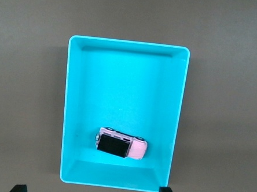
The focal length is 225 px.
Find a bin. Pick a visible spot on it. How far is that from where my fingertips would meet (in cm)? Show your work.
Where the fingertips would meet: pixel (94, 191), depth ≈ 16.4 cm
Bin: pixel (74, 115), depth ≈ 54.2 cm
Ahead = object depth − fingertip depth = 54.2 − 16.4 = 37.8 cm
Right of the fingertips ≈ -7.3 cm
Down from the fingertips ≈ -4.7 cm
Straight-line distance = √(ahead² + right² + down²) = √(37.8² + (-7.3)² + (-4.7)²) = 38.8 cm
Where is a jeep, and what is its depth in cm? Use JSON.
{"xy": [122, 143], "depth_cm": 52.2}
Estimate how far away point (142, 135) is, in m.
0.572
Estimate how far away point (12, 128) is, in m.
0.582
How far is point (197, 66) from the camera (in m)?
0.533
